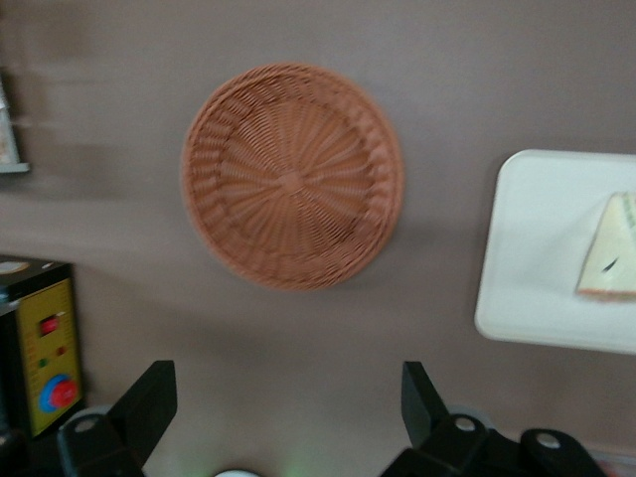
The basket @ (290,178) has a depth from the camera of 0.540m.
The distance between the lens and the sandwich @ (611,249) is 0.507m.
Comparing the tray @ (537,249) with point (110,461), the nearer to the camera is point (110,461).
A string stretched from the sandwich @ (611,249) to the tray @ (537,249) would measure 0.092m.
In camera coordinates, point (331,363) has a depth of 0.615m.
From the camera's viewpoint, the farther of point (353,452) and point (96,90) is point (353,452).
